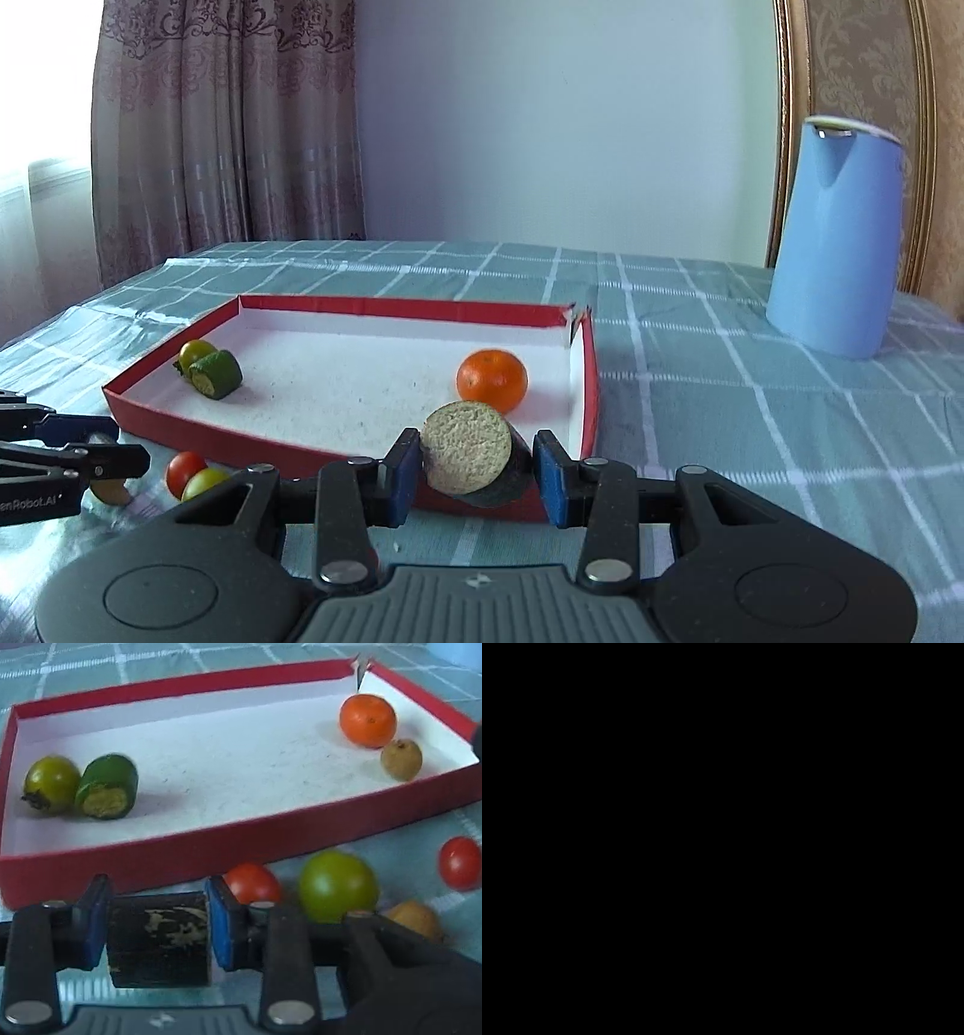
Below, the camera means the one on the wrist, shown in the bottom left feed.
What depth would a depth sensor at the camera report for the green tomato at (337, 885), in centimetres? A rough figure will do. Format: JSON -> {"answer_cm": 18}
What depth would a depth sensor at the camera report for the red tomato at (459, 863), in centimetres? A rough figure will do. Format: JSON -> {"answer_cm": 20}
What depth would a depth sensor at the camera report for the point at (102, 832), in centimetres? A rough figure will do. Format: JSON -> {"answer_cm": 24}
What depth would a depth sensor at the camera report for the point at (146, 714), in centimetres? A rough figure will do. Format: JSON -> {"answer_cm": 34}
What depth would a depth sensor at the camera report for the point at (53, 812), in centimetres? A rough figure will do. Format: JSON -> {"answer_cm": 24}
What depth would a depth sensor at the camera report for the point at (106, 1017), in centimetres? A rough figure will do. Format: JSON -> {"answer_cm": 6}
